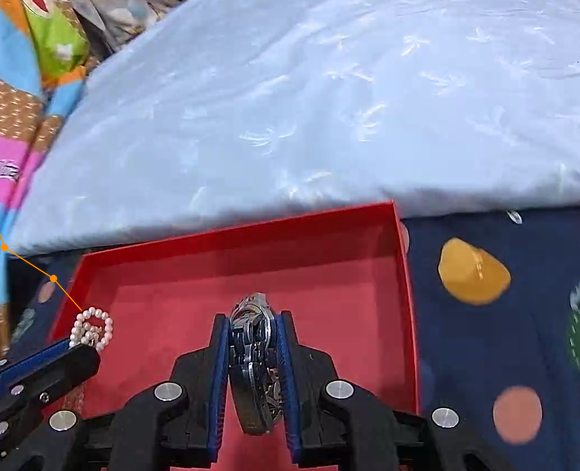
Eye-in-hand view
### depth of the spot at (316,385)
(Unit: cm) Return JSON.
{"result_cm": 8.4}

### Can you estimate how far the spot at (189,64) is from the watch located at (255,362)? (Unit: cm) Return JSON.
{"result_cm": 49.3}

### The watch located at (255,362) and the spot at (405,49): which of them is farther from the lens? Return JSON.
{"result": "spot at (405,49)"}

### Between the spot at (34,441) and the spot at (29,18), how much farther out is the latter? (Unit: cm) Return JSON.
{"result_cm": 48.7}

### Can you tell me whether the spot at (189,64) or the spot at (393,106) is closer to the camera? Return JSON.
{"result": "spot at (393,106)"}

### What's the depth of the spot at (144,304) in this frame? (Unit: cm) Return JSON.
{"result_cm": 25.7}

